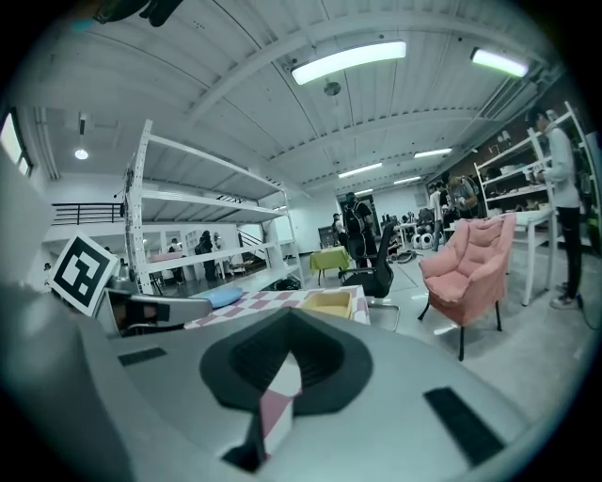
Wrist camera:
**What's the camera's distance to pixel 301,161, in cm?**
330.2 cm

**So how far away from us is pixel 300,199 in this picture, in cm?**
561.3 cm

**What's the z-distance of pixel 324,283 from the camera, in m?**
2.713 m

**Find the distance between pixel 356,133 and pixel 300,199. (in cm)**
355.3 cm

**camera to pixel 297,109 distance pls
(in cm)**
171.2 cm

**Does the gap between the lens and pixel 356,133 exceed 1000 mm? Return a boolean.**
True

